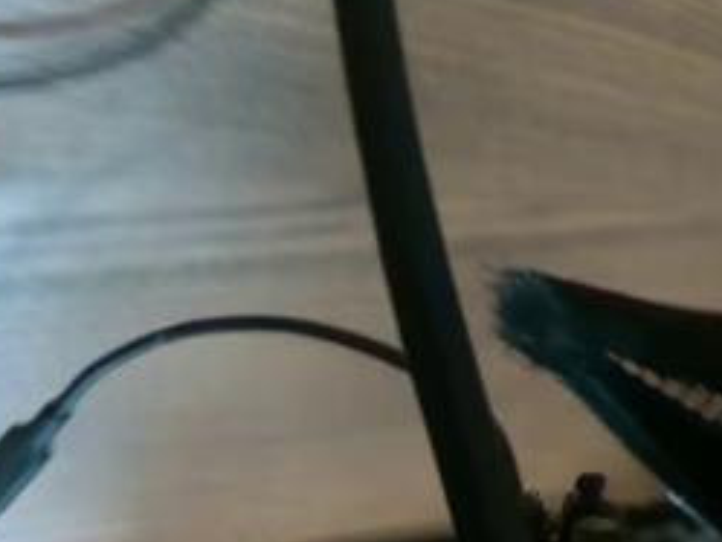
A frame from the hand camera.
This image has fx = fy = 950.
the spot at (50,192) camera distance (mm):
294
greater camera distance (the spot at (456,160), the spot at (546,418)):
spot at (546,418)
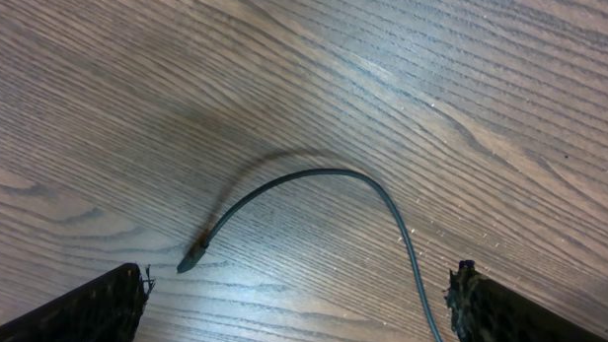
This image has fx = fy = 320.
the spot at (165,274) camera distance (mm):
230
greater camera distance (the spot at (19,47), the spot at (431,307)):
spot at (431,307)
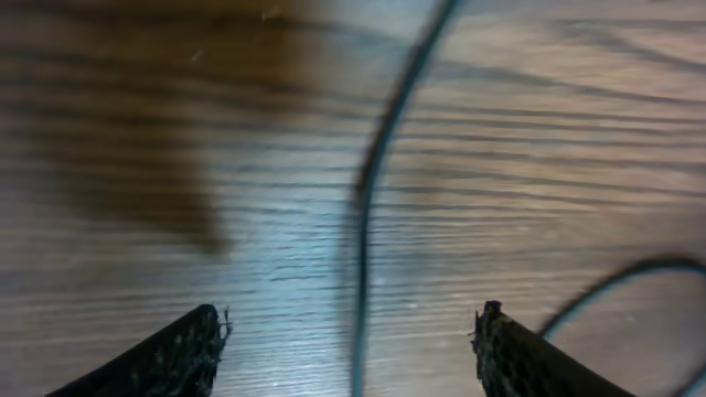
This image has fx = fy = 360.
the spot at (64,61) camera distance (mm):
76
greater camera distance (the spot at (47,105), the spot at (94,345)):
spot at (94,345)
